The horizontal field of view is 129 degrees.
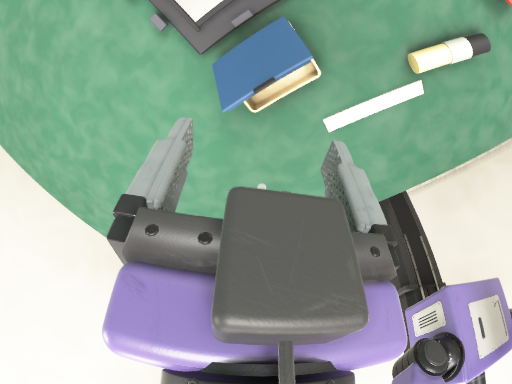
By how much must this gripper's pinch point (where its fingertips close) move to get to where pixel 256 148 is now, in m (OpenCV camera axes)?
(-0.003, -0.033, 0.188)

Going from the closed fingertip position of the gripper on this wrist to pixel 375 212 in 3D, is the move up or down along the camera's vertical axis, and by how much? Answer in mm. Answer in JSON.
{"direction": "down", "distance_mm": 43}

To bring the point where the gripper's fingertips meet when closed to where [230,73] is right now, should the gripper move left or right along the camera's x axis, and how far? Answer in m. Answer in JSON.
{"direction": "left", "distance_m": 0.030}

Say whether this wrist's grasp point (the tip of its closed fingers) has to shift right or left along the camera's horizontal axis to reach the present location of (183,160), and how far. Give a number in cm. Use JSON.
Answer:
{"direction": "left", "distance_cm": 4.8}

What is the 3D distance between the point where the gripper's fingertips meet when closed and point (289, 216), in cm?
11.0

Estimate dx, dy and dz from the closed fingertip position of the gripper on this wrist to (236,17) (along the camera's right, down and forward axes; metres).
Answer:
(-0.025, -0.158, 0.044)

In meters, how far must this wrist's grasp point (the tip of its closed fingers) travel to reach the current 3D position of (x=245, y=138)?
0.184

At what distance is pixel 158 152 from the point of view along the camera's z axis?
4.30 inches

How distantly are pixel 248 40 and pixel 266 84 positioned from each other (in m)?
0.077

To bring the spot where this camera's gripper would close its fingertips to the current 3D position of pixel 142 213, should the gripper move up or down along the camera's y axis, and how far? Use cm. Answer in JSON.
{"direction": "down", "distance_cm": 4.0}

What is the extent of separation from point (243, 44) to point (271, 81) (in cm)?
7.7

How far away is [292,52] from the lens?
0.564ft

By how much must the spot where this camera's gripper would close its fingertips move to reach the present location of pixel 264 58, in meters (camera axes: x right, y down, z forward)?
(0.004, -0.091, 0.033)

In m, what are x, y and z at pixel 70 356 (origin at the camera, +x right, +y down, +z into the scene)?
(-1.140, 1.011, 0.801)

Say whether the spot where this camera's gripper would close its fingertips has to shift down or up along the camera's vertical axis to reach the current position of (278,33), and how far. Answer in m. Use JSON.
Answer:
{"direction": "up", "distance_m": 0.121}

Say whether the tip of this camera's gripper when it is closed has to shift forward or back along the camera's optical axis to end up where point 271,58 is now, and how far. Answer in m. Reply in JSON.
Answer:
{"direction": "forward", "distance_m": 0.028}

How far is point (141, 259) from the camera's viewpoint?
61 mm

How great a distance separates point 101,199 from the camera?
463mm

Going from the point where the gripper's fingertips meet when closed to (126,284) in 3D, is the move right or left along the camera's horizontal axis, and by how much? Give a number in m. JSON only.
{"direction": "left", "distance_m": 0.040}

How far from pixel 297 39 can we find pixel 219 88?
9.1cm
